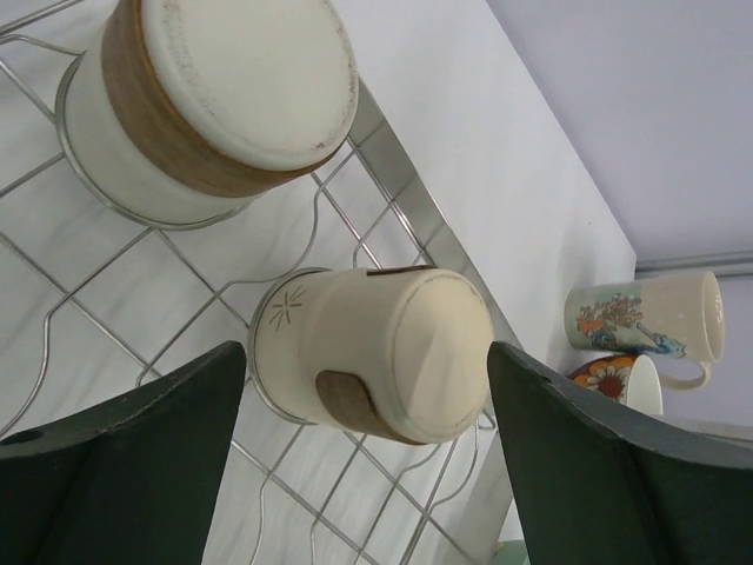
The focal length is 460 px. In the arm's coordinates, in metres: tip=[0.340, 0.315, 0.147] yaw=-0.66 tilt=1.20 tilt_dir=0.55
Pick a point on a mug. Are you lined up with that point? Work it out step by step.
Mug: at (671, 314)
Where the gripper would land if it went straight down: (292, 352)
Gap right in the picture ≈ 0.416 m
Gap up in the picture ≈ 0.048 m
Picture right, in the arm's axes = (cos(yaw), sin(yaw)) = (cos(-0.66), sin(-0.66)) = (0.790, -0.613)
Picture up, in the arm's axes = (-sin(yaw), cos(yaw)) = (0.613, 0.790)
Move = gap right × picture right + gap up × picture up = 0.416 × (0.790, -0.613) + 0.048 × (0.613, 0.790) = (0.358, -0.217) m
New position = tip + move = (0.340, 0.315) + (0.358, -0.217) = (0.698, 0.098) m
Length of the move = √(0.358² + (-0.217)²) = 0.419 m
Lined up (within 0.02 m)? 0.419 ≥ 0.02, so no
